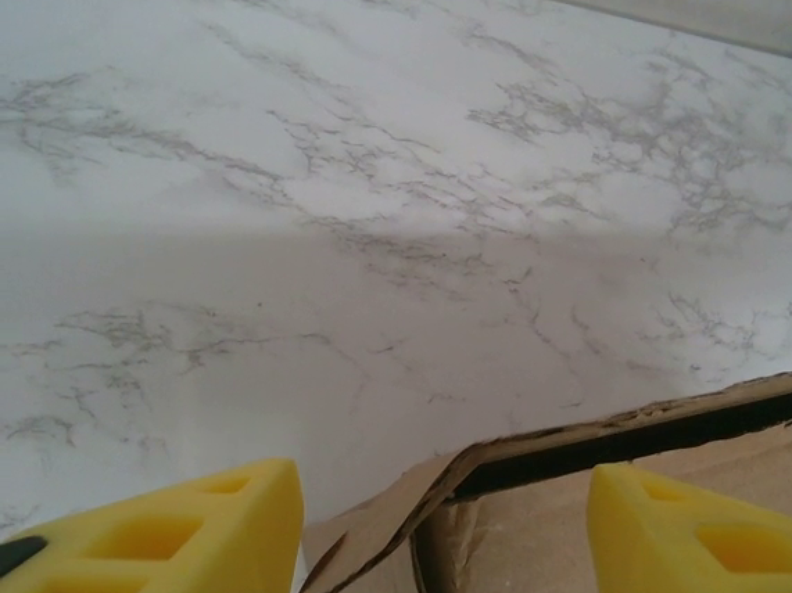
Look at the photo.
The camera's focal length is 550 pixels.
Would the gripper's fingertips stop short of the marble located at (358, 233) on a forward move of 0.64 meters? no
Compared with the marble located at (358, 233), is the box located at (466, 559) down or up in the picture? down
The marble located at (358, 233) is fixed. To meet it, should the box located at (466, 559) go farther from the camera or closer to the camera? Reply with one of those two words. farther
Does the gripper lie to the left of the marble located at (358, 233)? no
